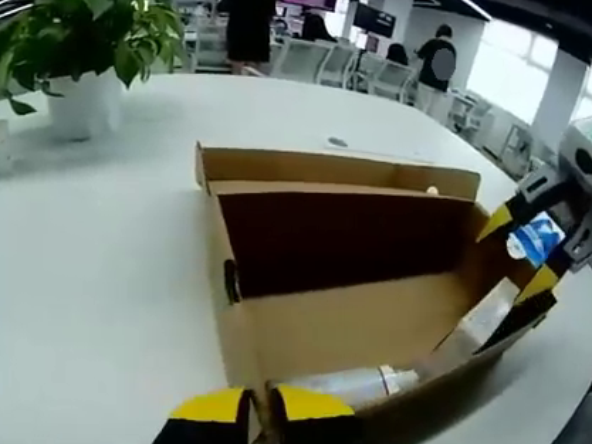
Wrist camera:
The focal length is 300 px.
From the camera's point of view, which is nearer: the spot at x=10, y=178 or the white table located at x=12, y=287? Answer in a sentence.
I'd say the white table located at x=12, y=287.
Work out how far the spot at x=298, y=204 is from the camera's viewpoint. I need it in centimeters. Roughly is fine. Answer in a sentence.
It's roughly 23 cm from the lens.
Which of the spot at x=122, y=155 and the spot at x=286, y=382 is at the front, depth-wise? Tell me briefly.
Going with the spot at x=286, y=382.
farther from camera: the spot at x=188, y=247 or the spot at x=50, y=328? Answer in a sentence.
The spot at x=188, y=247 is deeper.
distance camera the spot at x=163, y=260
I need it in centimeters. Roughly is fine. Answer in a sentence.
I'd say 26 cm.
